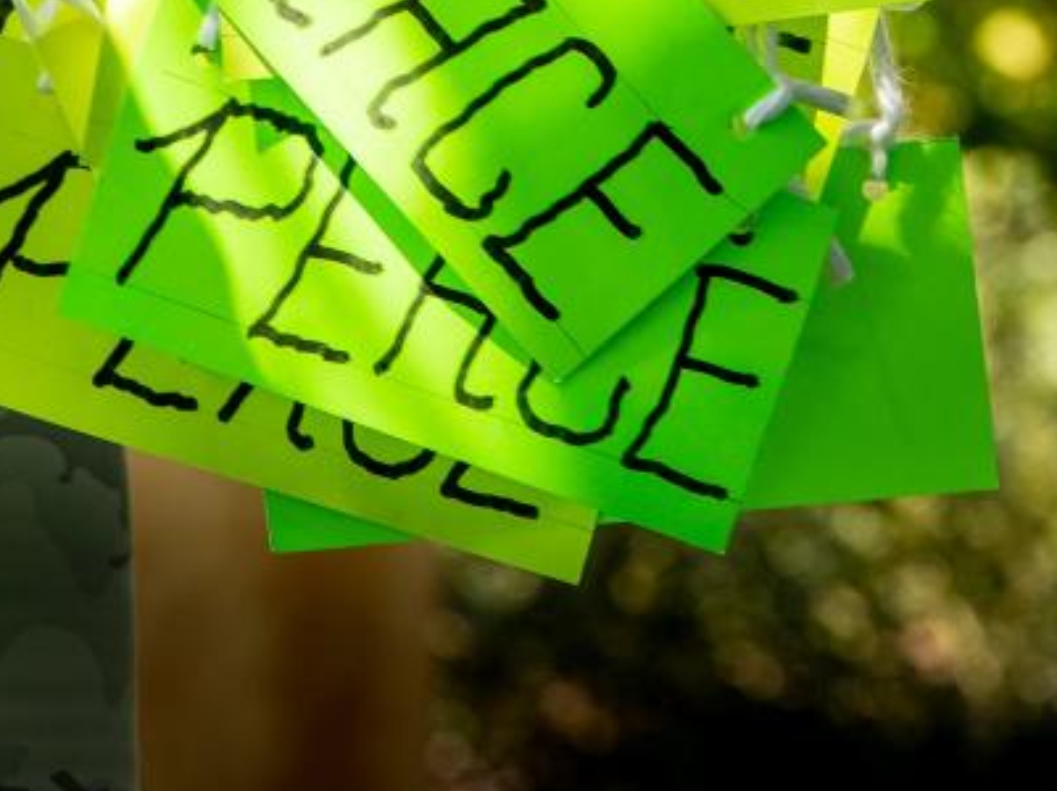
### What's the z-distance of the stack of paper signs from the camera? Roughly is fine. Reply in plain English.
It's 1.4 m away.

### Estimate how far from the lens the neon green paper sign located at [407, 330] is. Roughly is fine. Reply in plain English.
That's 1.4 m.

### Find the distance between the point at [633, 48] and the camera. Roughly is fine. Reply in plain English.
It's roughly 1.4 m from the lens.

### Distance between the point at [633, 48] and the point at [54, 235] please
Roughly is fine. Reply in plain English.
Close to 0.2 m.

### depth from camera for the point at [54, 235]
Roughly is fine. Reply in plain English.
Close to 1.5 m.

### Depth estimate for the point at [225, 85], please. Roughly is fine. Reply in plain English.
Roughly 1.4 m from the viewpoint.

